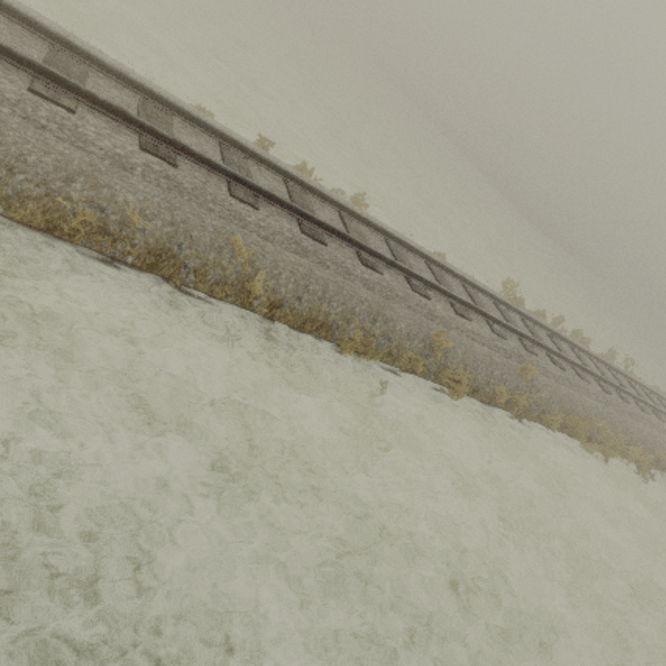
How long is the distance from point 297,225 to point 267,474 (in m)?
4.85

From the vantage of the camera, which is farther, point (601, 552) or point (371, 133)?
point (371, 133)

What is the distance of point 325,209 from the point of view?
10983 mm

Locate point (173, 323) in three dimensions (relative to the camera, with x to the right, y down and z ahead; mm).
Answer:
(-2233, -95, 7196)

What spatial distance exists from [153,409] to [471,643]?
16.5 feet

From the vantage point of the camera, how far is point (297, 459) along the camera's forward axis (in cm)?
677

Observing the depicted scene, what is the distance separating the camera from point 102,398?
566cm

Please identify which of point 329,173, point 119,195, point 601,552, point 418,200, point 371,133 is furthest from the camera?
point 371,133

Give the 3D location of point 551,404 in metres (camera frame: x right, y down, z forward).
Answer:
(5.46, 1.82, 12.14)

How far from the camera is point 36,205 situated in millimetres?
6183

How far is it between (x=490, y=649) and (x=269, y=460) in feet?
12.7

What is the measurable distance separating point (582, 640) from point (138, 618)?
6980 mm

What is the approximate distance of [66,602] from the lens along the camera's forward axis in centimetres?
393

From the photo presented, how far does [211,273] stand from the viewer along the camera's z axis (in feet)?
24.1

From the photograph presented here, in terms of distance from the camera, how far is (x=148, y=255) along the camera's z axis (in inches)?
271

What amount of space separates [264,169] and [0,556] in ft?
27.3

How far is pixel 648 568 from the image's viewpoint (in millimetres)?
10513

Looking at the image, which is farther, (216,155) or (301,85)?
(301,85)

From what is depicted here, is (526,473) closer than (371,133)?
Yes

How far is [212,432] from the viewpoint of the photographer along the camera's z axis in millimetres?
6234

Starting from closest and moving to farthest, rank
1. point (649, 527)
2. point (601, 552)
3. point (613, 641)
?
point (613, 641), point (601, 552), point (649, 527)

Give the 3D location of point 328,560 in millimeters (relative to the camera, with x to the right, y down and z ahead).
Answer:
(-53, 2772, 5779)
